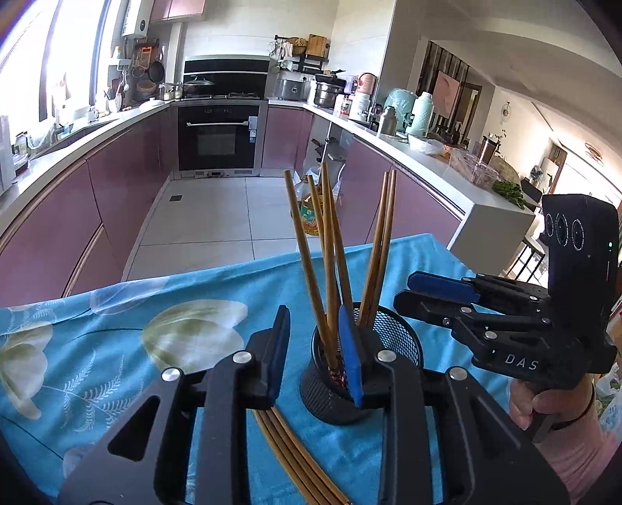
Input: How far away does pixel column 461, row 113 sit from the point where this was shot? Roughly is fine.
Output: 307cm.
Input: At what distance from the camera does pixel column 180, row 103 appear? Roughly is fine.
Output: 159cm.
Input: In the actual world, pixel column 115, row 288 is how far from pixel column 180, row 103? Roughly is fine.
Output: 212cm.
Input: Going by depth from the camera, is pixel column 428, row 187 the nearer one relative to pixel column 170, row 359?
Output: No.
